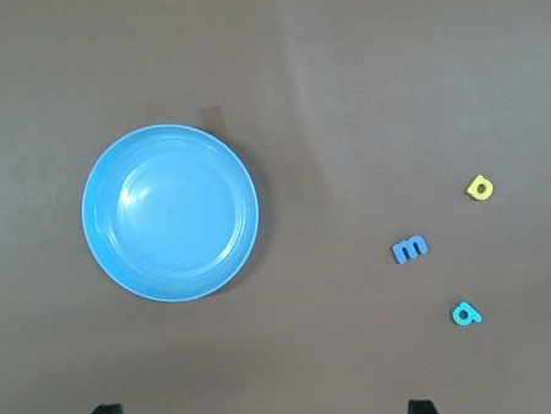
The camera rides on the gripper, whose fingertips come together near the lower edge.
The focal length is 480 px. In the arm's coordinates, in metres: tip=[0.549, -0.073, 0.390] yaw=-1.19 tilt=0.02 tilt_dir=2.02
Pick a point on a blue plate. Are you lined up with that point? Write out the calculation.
Blue plate: pixel (170, 211)
Where the gripper would land: (296, 252)
Offset right in the image: about -0.144 m
Offset up in the image: about 0.051 m
Image right, in the arm's axes = (cos(yaw), sin(yaw)) = (cos(-1.19), sin(-1.19)) = (0.372, -0.928)
Image up, in the arm's axes = (-sin(yaw), cos(yaw)) = (0.928, 0.372)
Move = offset right * image right + offset up * image up = -0.144 * (0.372, -0.928) + 0.051 * (0.928, 0.372) = (-0.006, 0.153) m
Target = tip + move = (0.549, -0.073) + (-0.006, 0.153) = (0.543, 0.080) m
Distance to move = sqrt((-0.006)^2 + 0.153^2) = 0.153 m
Lined up (within 0.02 m)? 0.153 >= 0.02, so no
